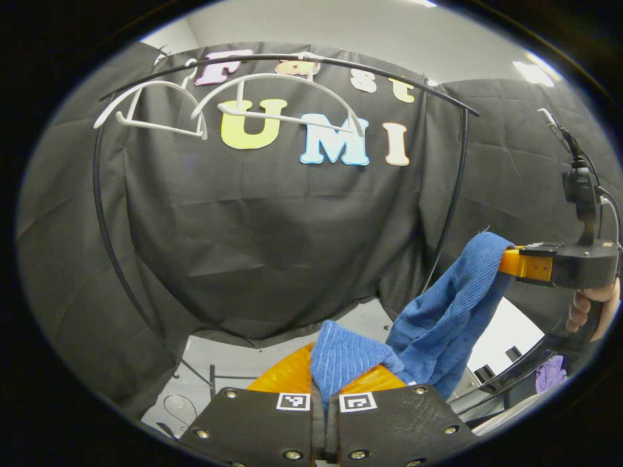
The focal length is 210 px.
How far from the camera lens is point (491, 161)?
30.05 inches

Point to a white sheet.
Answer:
[509, 331]

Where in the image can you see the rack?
(457,188)

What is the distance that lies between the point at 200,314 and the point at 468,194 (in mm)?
1655

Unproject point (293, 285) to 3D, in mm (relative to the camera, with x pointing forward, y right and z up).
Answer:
(946, -89, -279)

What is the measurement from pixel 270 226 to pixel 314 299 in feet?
1.521

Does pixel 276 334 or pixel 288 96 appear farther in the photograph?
pixel 276 334

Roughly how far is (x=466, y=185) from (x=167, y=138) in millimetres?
1488

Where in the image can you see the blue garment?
(447, 318)

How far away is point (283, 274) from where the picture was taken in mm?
926

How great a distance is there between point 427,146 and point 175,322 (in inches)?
67.71

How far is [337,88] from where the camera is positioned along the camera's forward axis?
0.768 meters

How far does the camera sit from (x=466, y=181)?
0.810m

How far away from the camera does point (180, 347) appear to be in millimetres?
856

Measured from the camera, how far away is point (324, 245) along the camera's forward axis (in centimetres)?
89.9

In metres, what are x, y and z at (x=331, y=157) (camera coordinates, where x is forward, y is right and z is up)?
(0.841, 0.082, 0.373)

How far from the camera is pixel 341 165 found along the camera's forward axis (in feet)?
2.662

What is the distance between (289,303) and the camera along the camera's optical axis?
975mm

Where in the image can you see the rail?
[300,57]
